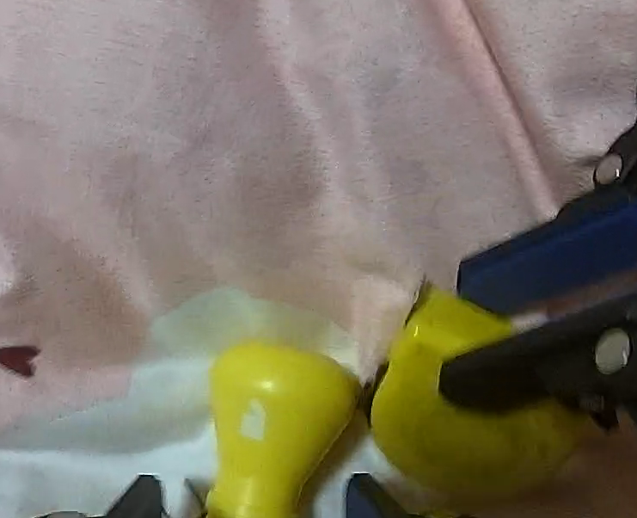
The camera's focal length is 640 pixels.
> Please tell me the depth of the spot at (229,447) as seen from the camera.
I'd say 5.9 inches.
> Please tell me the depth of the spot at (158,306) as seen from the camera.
I'd say 6.2 inches.
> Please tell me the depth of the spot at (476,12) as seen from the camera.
I'd say 5.2 inches.
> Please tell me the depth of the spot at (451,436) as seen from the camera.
I'd say 5.4 inches.
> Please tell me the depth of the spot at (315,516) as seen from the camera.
I'd say 6.2 inches.
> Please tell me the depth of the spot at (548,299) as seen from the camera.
I'd say 5.5 inches.
